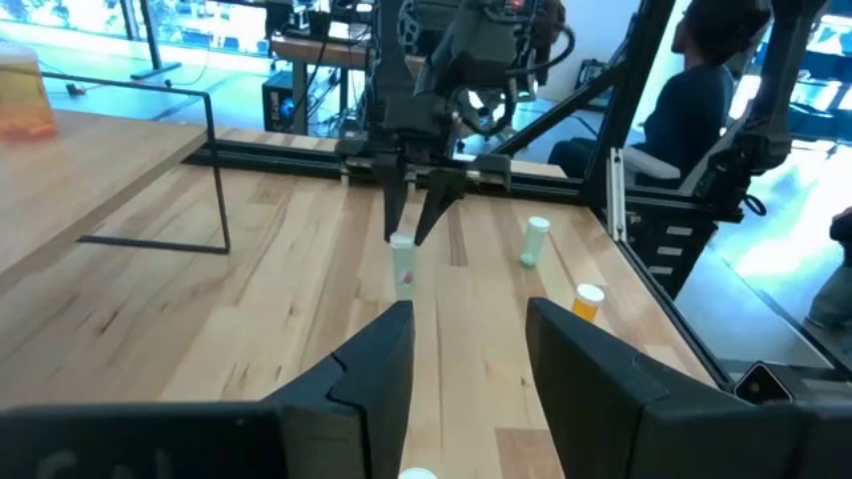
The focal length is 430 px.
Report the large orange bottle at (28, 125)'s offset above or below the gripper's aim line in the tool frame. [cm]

It's 2.8 cm up.

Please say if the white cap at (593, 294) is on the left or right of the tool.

Easy: right.

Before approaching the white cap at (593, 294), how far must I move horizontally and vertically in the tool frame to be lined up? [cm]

You'd move 14.8 cm right and 13.5 cm down.

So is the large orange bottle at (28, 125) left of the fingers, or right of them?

Hmm, left.

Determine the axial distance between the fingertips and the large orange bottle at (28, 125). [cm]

Something like 25.7 cm.

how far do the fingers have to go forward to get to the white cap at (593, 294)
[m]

Estimated 0.283 m.

